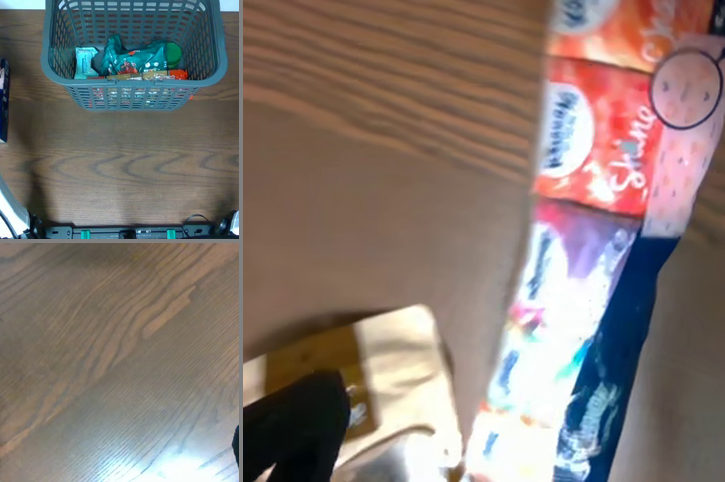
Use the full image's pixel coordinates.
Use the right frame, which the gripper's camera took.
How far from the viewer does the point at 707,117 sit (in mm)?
144

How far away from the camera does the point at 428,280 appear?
264 mm

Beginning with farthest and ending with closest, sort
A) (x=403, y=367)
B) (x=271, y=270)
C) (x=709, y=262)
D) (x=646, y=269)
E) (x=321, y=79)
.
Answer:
1. (x=271, y=270)
2. (x=403, y=367)
3. (x=321, y=79)
4. (x=709, y=262)
5. (x=646, y=269)

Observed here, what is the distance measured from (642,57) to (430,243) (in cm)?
15.5

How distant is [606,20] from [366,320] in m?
0.22

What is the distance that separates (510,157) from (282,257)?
0.521 ft

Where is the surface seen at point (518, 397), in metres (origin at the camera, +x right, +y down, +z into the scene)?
(0.016, 0.072, 0.200)

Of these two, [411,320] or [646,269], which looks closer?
[646,269]

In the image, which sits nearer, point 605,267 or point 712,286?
point 605,267

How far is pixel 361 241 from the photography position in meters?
0.27

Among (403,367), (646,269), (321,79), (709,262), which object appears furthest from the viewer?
(403,367)

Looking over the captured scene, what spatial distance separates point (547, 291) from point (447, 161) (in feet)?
0.32

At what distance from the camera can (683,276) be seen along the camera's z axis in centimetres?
21.8

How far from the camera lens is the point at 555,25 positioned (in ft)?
0.49

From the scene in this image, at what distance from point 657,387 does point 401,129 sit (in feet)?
0.67

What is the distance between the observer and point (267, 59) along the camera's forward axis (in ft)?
0.81

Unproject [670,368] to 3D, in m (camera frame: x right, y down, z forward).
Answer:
(0.107, 0.074, 0.237)

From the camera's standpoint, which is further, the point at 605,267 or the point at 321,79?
the point at 321,79

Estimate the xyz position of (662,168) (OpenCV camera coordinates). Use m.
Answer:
(0.065, -0.027, 0.151)

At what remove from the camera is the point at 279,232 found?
0.926ft

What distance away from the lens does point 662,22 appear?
135 millimetres

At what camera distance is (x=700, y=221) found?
207 mm

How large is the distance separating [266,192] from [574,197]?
19.6cm
